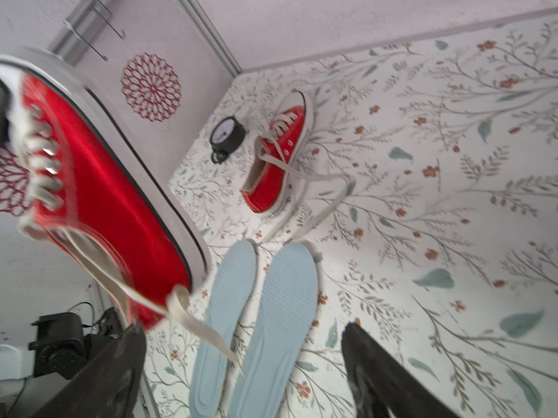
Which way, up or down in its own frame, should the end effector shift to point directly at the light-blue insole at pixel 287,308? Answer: down
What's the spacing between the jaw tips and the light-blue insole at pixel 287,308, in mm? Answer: 238 millimetres
